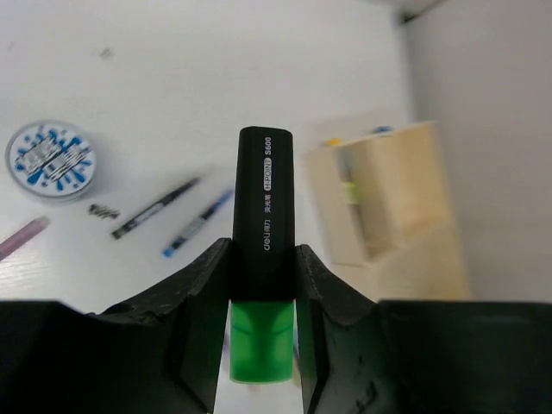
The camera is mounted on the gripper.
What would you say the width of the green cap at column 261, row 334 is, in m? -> Approximately 0.025 m.
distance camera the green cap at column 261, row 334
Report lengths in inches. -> Approximately 5.2 in.
